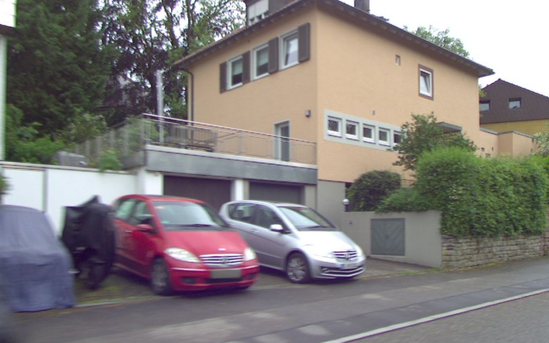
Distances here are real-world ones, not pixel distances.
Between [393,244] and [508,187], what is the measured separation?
12.7 feet

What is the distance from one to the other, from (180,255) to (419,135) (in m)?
11.5

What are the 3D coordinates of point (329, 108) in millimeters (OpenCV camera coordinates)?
(1950, -2150, 17722)

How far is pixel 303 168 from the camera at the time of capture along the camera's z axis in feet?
54.6

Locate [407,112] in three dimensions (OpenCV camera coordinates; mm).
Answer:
(5567, -2381, 20936)

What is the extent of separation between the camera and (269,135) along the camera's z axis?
757 inches

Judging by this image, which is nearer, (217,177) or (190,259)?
(190,259)

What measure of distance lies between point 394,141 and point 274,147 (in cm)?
505

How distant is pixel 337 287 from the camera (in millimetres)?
8975

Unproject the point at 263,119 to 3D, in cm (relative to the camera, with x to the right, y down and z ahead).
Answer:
(-46, -200, 1964)

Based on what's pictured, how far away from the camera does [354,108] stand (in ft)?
61.4

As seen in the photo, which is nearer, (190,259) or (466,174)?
(190,259)

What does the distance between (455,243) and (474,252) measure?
1.01m

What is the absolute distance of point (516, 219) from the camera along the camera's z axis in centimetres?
1546

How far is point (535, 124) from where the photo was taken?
42.2 meters

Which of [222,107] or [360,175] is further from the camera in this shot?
[222,107]

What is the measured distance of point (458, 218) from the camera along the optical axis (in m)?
13.2

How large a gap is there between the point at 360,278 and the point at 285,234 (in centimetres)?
186

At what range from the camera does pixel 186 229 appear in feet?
26.3

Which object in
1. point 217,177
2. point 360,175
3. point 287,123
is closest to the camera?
point 217,177

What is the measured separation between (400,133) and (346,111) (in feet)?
6.99

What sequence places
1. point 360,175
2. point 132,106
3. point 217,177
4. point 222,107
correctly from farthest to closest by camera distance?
point 132,106, point 222,107, point 360,175, point 217,177

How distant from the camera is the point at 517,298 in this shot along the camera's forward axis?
853 centimetres
